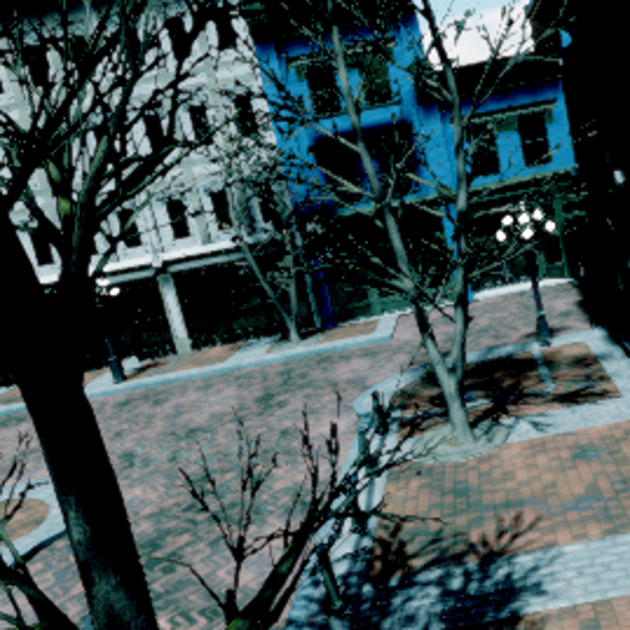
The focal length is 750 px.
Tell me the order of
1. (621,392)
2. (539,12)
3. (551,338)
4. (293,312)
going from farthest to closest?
(293,312) > (551,338) > (539,12) > (621,392)

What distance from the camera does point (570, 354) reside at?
17.0 metres

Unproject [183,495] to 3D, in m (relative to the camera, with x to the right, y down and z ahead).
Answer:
(-2.31, 3.39, 15.16)

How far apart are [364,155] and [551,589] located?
24.7 ft

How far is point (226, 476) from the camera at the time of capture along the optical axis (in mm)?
15542

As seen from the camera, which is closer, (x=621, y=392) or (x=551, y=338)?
(x=621, y=392)

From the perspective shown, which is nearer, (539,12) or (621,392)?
(621,392)

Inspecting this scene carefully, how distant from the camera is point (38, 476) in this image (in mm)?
18887

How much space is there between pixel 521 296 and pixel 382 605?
18.2 m

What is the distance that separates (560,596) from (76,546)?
6165 mm

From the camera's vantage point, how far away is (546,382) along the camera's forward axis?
15.5 metres

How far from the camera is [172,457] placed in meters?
17.6

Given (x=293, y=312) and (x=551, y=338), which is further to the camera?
(x=293, y=312)

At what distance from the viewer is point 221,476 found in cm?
1562

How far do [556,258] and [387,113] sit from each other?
7.88 metres

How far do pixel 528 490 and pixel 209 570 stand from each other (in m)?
4.85

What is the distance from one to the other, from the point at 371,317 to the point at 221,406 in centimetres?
797

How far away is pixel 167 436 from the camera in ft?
63.7

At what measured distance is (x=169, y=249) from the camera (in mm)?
28644

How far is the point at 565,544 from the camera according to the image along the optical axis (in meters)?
9.26

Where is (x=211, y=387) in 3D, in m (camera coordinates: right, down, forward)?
(-2.81, 2.11, 23.40)

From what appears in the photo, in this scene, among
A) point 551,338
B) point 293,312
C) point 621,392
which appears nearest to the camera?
point 621,392

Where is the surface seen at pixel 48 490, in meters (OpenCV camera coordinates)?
(-5.38, 3.67, 17.53)
